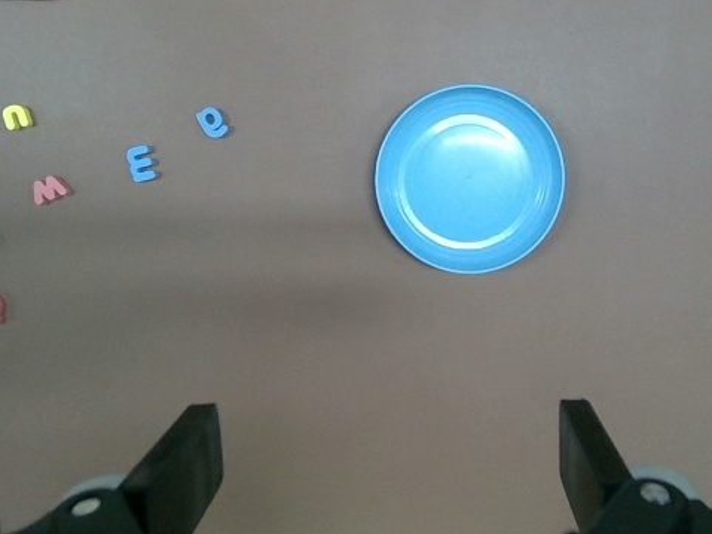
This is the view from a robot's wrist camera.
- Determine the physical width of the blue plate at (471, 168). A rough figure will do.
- Around 20 cm.
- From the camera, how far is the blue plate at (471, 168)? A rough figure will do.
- Around 62 cm.
